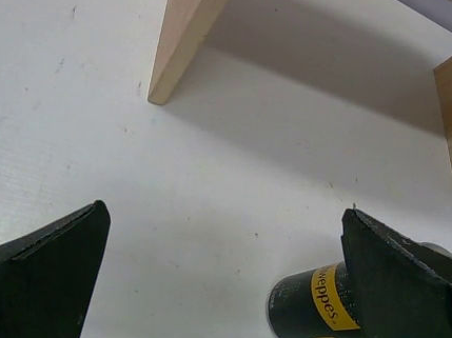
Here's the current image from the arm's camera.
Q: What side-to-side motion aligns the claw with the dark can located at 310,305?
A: right by 2.1 in
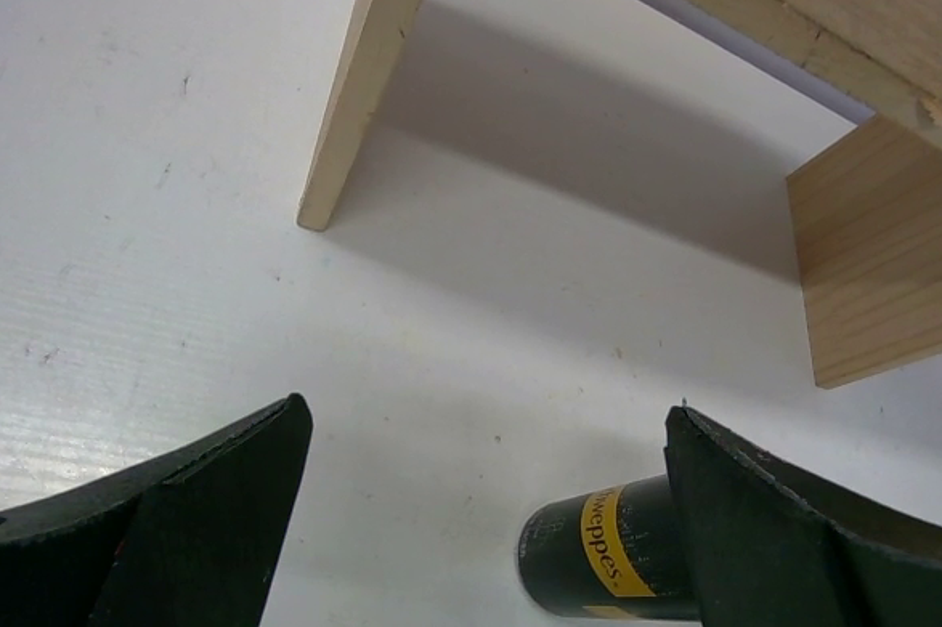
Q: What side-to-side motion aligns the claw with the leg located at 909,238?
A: right by 11.0 in
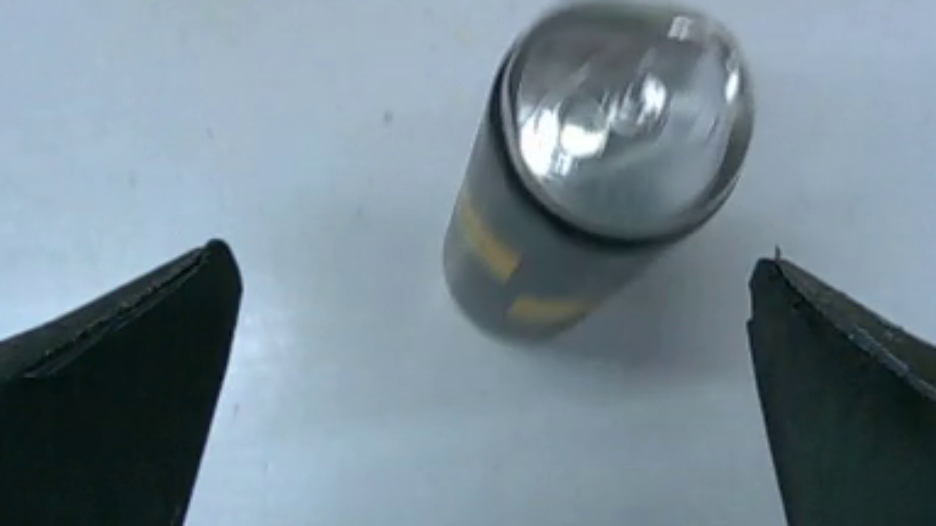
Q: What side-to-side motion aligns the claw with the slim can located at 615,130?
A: right by 0.9 in
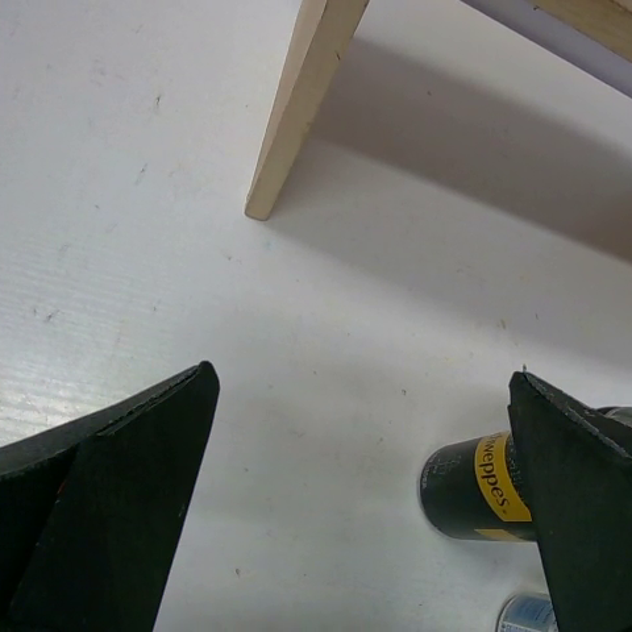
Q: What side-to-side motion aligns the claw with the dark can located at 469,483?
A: right by 2.0 in
